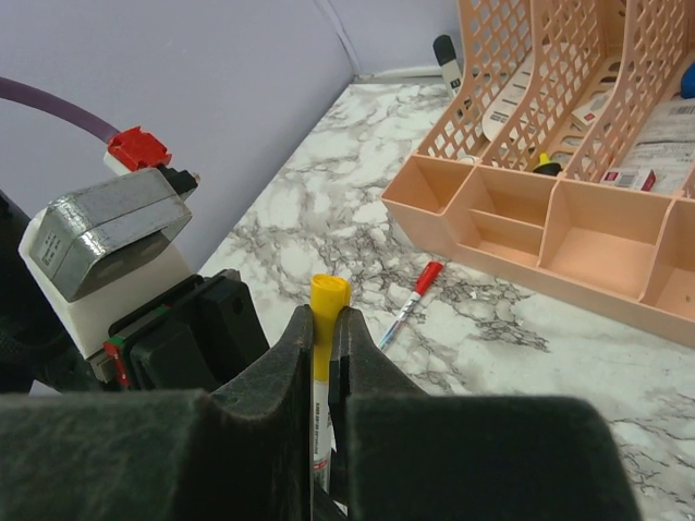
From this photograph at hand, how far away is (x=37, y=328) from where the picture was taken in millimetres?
204

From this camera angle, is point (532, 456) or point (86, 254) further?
point (86, 254)

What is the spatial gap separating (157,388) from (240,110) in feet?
2.13

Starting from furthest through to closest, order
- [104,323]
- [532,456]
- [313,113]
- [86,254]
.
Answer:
[313,113], [104,323], [86,254], [532,456]

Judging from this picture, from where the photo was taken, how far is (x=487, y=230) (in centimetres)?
41.9

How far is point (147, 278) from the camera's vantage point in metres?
0.18

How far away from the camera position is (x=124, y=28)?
0.59m

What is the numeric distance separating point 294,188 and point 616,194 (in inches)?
19.44

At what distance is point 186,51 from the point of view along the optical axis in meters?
0.65

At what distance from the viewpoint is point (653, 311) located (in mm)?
300

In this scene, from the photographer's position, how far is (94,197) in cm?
13.7

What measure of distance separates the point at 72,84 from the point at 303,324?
624mm

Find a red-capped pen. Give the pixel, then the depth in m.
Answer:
[416,297], 0.453 m

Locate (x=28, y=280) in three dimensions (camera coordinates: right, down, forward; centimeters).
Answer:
(-14.4, 0.9, 19.2)

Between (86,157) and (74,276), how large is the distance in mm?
561

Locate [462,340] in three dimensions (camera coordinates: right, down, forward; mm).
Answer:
(109, 76, 406)

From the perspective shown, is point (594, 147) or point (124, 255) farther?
point (594, 147)

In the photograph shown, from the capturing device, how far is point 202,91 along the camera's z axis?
2.218 feet
